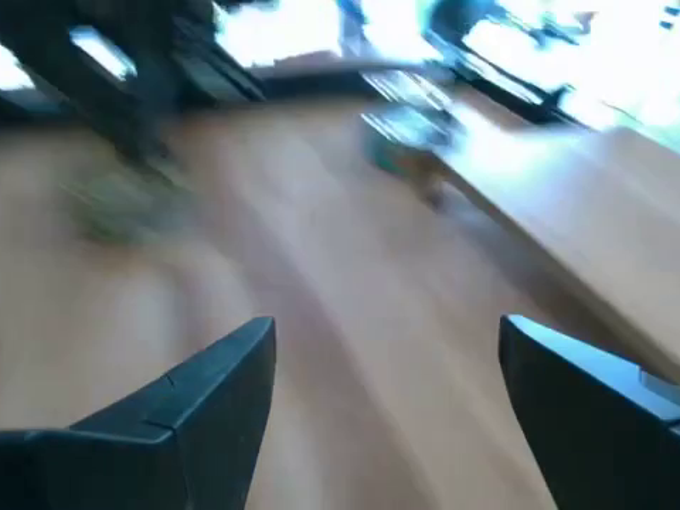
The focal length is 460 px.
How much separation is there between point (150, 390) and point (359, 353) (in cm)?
19.3

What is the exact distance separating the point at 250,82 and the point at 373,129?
17.3cm

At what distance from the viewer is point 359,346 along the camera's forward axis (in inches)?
10.18

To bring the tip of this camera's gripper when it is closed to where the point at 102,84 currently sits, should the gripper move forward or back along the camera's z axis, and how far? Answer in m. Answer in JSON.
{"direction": "forward", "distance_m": 0.069}

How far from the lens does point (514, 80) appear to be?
21.81 inches

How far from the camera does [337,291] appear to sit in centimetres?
29.3

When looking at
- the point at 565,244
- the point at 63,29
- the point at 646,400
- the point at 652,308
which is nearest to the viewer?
the point at 646,400

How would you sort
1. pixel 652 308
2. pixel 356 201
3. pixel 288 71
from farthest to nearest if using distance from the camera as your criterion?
pixel 288 71
pixel 356 201
pixel 652 308

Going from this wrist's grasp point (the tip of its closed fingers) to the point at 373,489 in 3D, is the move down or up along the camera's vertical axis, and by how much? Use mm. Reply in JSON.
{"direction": "down", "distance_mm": 83}

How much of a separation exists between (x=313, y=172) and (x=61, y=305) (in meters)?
0.222

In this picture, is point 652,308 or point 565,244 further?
point 565,244

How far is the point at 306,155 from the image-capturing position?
1.421ft

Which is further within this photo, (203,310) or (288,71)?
(288,71)

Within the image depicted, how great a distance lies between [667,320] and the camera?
22.2 centimetres

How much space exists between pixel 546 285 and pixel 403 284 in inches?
3.81

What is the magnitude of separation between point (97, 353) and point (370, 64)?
18.72 inches

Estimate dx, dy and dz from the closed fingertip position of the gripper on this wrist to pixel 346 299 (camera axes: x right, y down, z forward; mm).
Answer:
(-9, 9, 178)

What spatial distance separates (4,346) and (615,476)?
0.941 ft

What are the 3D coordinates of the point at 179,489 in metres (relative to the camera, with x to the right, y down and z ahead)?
(-0.021, 0.031, 0.060)

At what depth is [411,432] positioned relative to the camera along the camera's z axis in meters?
0.219

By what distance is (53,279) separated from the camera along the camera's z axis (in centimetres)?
29.1

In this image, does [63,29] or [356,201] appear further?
[356,201]

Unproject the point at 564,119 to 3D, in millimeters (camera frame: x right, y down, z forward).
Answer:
(247, -148, 496)

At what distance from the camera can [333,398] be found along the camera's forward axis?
232 millimetres

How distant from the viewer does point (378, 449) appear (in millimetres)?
212

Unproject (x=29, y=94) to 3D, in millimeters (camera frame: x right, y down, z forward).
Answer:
(-285, -148, 424)

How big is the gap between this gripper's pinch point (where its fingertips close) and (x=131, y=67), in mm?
160
